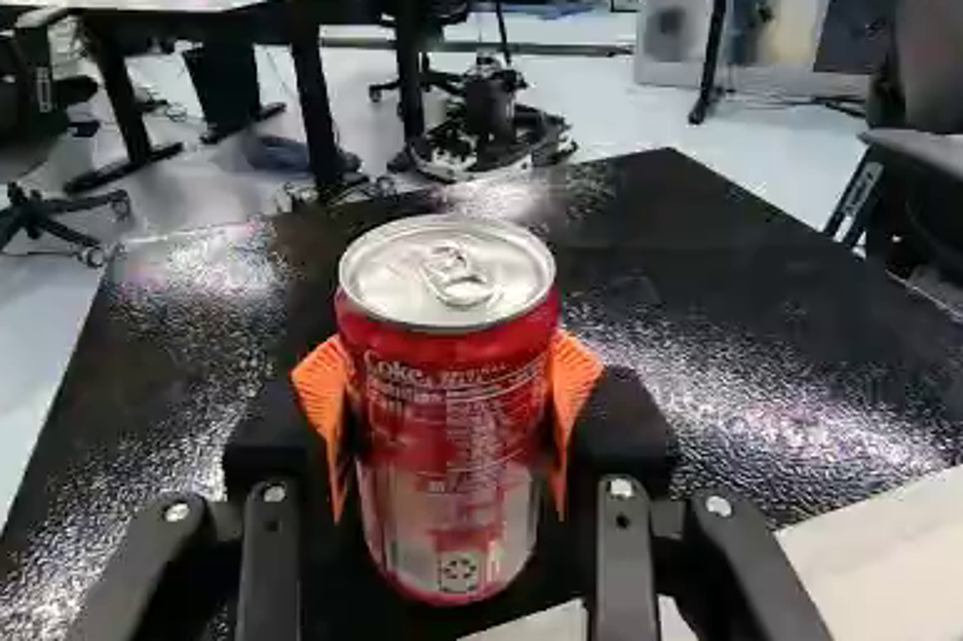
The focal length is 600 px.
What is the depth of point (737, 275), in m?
0.360
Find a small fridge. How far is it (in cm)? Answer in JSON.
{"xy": [727, 350], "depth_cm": 30.4}
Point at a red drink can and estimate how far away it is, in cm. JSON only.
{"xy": [447, 495], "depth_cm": 15.7}
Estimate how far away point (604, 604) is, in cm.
10.3
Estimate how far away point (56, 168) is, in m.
2.647
